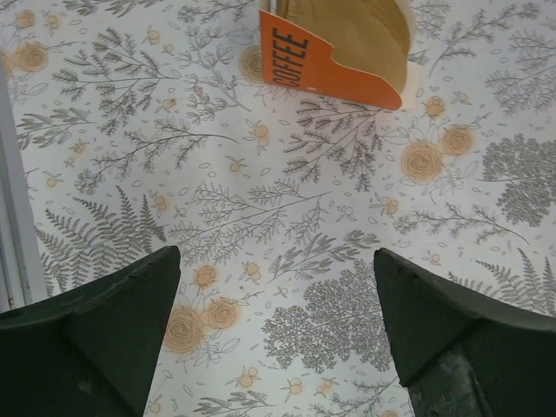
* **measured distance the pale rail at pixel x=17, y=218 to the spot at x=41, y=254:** 4.3cm
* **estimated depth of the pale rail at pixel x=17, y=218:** 32.3cm
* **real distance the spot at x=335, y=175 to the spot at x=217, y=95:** 13.8cm
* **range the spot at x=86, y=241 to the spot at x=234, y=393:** 20.2cm
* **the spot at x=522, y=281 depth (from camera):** 32.2cm
